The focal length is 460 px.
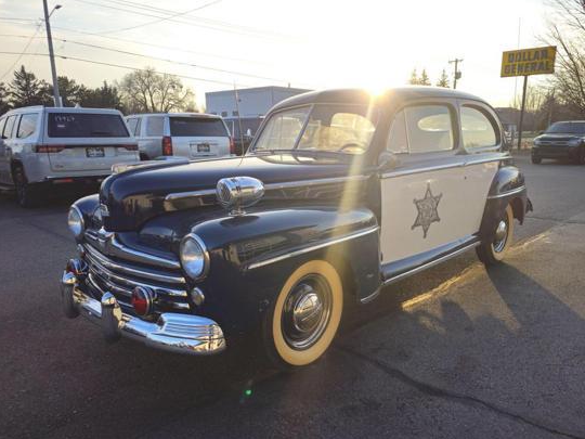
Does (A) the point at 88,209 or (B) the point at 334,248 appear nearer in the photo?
(B) the point at 334,248

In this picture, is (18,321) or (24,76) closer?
(18,321)

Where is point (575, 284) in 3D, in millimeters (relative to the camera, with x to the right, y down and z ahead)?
(2863, 656, 4546)

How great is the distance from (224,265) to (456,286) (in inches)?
116

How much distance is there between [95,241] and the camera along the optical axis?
3.17 meters

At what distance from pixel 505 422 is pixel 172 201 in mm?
2287

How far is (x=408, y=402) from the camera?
8.63 ft

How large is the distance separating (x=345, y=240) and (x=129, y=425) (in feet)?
5.45

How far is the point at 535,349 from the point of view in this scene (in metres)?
3.23

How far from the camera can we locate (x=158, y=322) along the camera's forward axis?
247 cm

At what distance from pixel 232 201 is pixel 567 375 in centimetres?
238

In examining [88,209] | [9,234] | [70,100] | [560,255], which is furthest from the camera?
[70,100]

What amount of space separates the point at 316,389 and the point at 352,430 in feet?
1.43

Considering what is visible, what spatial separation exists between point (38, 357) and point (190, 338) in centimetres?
165

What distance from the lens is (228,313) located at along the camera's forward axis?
2.44 m

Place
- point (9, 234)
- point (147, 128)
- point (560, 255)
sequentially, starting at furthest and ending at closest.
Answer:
point (147, 128) > point (9, 234) > point (560, 255)

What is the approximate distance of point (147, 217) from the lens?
2.88 m

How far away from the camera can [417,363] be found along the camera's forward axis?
3.06 metres

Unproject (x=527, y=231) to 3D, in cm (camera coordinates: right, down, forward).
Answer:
(357, 18, 689)

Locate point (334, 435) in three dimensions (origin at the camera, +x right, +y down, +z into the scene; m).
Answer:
(0.22, 1.13, 2.37)

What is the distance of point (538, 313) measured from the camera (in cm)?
385

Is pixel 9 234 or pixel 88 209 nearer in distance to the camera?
pixel 88 209

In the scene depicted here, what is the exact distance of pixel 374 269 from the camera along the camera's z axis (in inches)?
129
